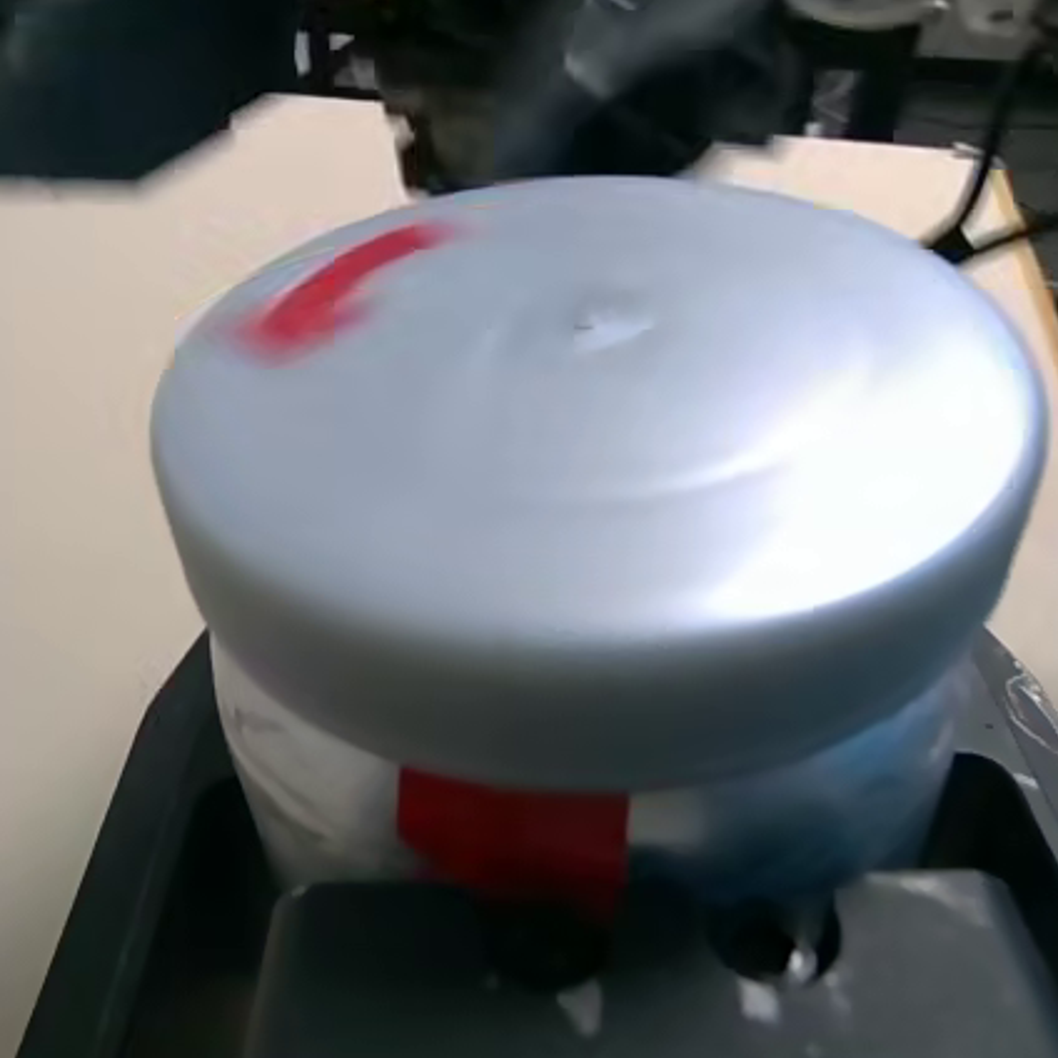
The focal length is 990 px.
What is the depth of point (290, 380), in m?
0.069
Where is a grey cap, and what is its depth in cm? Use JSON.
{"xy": [597, 482], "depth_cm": 5.9}
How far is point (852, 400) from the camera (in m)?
0.063
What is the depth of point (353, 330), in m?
0.074
